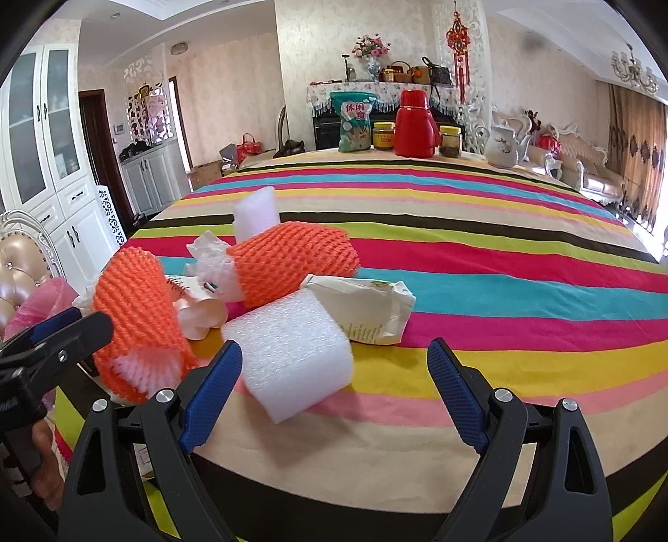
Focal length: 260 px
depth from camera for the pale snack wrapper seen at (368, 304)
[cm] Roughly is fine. about 19 centimeters
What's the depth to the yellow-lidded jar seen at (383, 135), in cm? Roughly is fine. about 81 centimeters
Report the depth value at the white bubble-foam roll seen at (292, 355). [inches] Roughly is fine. about 5 inches
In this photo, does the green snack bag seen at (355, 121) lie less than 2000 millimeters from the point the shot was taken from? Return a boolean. true
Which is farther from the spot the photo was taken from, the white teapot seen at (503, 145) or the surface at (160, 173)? the surface at (160, 173)
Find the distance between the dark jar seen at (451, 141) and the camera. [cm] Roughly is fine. about 72 centimeters
